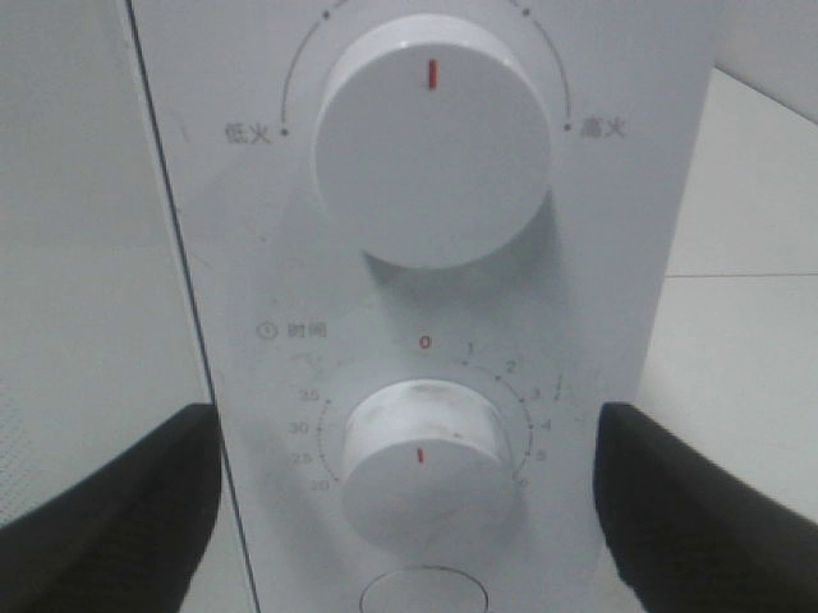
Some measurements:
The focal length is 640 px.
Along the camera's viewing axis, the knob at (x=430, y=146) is 9.3 cm out.
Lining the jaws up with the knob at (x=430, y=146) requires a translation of 0.3 cm to the right and 5.7 cm up.
